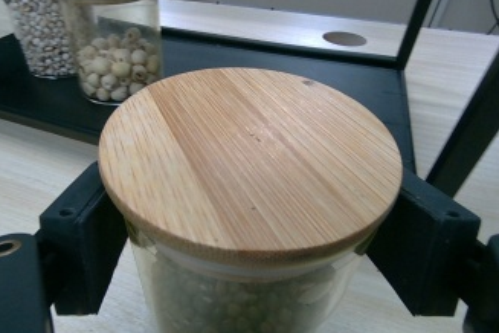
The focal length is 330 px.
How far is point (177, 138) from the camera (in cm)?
7.6
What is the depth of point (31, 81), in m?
0.328
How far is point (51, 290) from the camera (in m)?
0.066
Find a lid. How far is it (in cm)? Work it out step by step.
Position in the image: (252, 164)
Endpoints: (99, 167), (400, 167)
Size in the image = 400 − 99 = 301 px
Physical size ≈ 6.4 cm
Depth = focal length × physical size ÷ size in the image = 330 × 6.4 ÷ 301 = 7.0 cm
